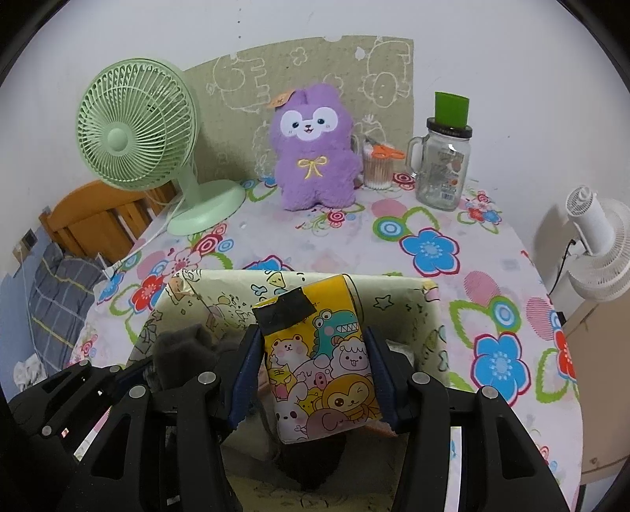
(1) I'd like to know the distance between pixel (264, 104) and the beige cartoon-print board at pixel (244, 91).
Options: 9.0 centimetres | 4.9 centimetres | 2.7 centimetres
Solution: 4.9 centimetres
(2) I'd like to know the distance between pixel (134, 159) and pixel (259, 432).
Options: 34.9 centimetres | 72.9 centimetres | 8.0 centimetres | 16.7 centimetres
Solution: 34.9 centimetres
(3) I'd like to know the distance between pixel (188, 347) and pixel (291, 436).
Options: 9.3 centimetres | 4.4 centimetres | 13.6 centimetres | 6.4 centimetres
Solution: 6.4 centimetres
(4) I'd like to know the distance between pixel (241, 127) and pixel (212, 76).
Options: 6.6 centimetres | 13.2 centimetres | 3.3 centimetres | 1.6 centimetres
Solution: 13.2 centimetres
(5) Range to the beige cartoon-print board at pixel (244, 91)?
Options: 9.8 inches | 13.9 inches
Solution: 13.9 inches
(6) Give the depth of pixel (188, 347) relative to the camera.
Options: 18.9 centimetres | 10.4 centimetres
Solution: 10.4 centimetres
